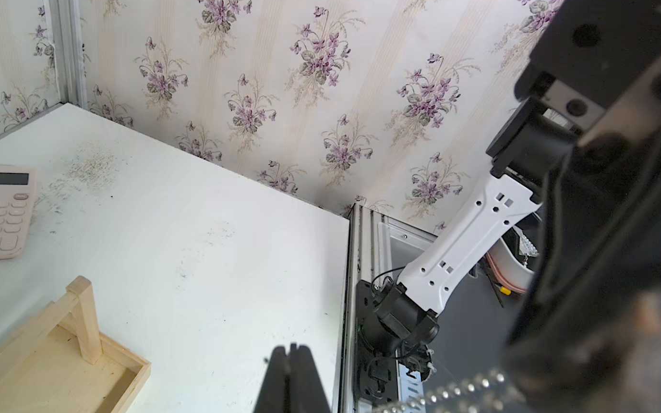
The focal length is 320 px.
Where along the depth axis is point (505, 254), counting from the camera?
approx. 804 millimeters
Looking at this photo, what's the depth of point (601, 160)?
approx. 96 millimeters
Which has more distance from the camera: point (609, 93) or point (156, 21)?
point (156, 21)
